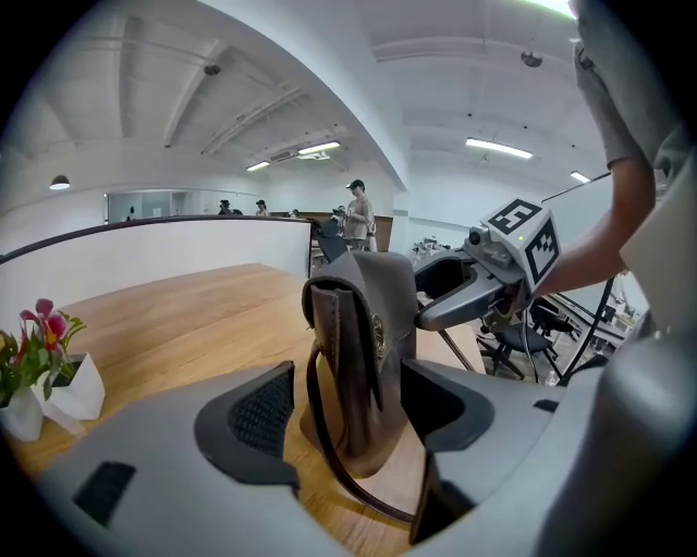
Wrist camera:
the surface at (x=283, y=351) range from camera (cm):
27
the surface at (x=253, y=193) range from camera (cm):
548
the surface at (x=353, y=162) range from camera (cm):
427
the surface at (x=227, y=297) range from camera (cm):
42
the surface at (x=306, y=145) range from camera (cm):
380
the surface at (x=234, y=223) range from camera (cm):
69
